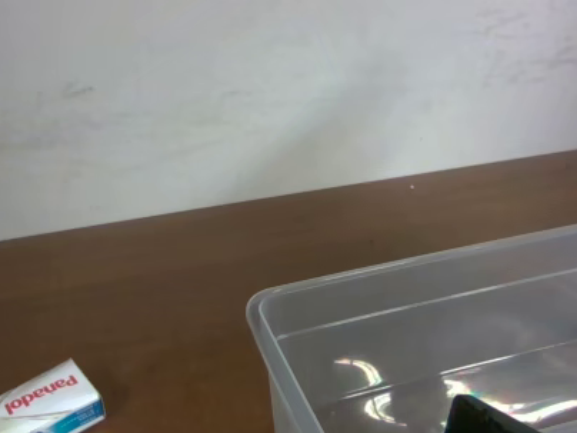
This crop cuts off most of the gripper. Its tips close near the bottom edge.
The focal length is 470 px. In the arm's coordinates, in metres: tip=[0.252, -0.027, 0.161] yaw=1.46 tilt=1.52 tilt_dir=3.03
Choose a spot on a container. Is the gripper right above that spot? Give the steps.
Container: pixel (516, 322)
Spot straight below the gripper: below the image
Offset right in the image ~ 0.194 m
Offset up in the image ~ 0.194 m
Image right, in the arm's axes = (cos(yaw), sin(yaw)) = (cos(1.46), sin(1.46)) = (0.111, 0.994)
Image up, in the arm's axes = (-sin(yaw), cos(yaw)) = (-0.994, 0.111)
Move = offset right * image right + offset up * image up = 0.194 * (0.111, 0.994) + 0.194 * (-0.994, 0.111) = (-0.171, 0.214) m
Goal = tip + move = (0.252, -0.027) + (-0.171, 0.214) = (0.081, 0.187) m
Length of the move = sqrt((-0.171)**2 + 0.214**2) = 0.274 m
Lined up (within 0.02 m)? 0.274 >= 0.02, so no
